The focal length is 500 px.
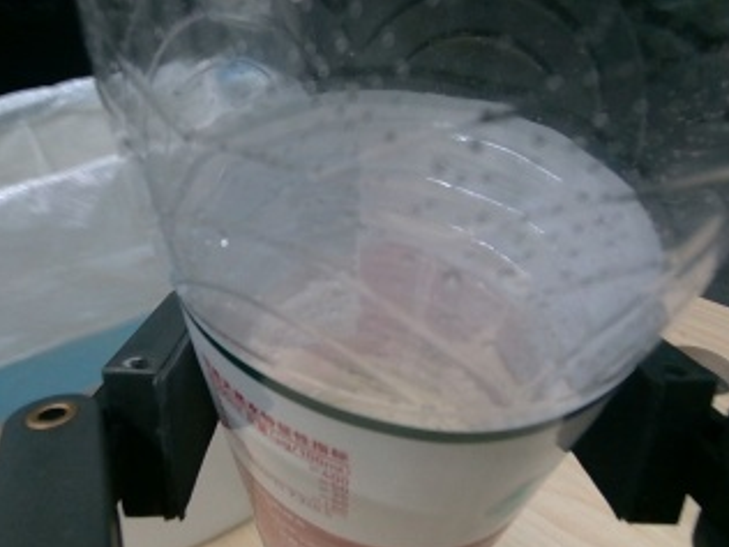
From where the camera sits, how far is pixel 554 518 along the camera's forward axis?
11.54 inches

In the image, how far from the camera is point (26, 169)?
305 mm

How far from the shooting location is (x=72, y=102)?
30.8cm

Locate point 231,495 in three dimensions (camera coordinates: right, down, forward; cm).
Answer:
(-7.8, 13.1, 29.1)

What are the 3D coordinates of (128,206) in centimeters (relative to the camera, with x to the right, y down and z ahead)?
(-8.5, -2.4, 17.5)

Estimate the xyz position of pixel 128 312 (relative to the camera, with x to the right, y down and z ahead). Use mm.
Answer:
(-93, 15, 192)

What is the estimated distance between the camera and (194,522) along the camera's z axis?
0.942ft

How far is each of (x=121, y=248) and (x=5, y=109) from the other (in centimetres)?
19.5

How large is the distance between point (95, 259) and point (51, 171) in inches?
7.25

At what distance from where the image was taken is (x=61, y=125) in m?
0.31

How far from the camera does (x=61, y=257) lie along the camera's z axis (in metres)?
0.17

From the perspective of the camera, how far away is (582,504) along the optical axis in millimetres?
298

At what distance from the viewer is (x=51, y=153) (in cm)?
31.0

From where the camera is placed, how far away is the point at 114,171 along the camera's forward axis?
0.17 m
